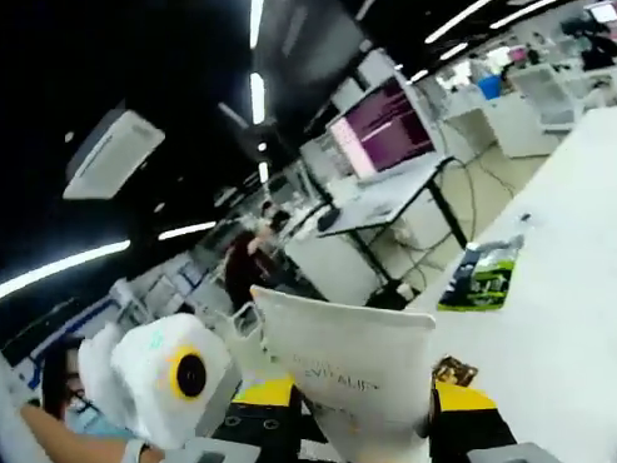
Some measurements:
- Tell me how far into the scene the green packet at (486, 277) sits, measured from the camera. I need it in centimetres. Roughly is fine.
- Depth: 32 centimetres.
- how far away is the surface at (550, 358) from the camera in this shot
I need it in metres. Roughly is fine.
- Depth: 0.15 metres.
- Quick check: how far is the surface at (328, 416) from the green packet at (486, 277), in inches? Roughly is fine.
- I get 14 inches.
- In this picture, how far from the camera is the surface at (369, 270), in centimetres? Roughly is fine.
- Maybe 183 centimetres.
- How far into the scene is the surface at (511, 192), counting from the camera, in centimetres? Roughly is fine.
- Estimated at 176 centimetres.
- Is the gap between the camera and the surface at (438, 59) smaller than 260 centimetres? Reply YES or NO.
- NO
